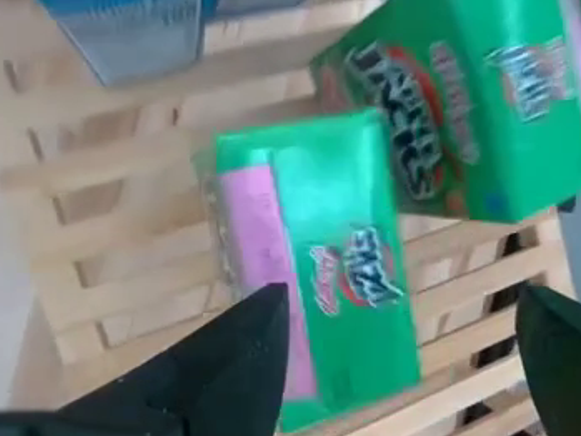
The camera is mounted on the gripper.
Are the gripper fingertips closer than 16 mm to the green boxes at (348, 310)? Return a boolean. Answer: false
